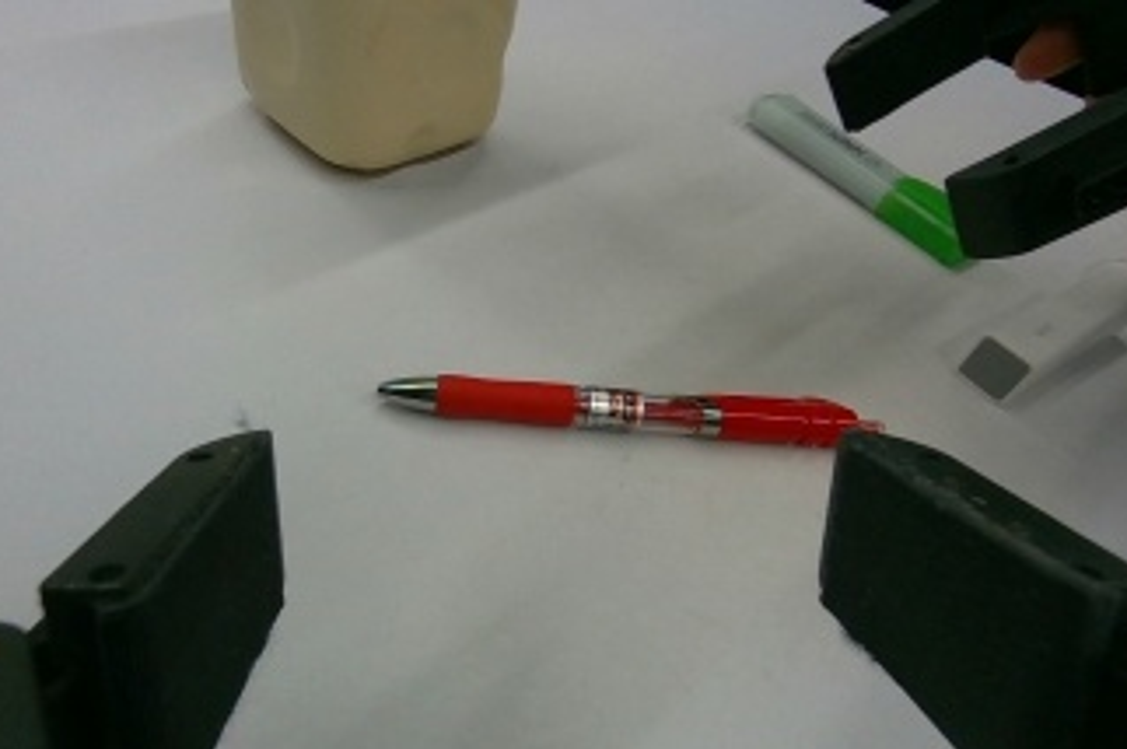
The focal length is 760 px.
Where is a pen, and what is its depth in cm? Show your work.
Location: (796, 421)
Endpoints: (379, 395), (878, 426)
Apparent size = √((878 - 379)² + (426 - 395)²) = 500 px
Physical size ≈ 15.2 cm
Depth = focal length · physical size / apparent size = 760 · 15.2 / 500 = 23.1 cm
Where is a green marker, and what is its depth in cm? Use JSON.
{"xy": [897, 197], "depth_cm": 31.6}
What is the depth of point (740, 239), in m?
0.299
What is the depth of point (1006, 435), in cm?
24.6
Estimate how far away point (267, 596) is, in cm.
9.5
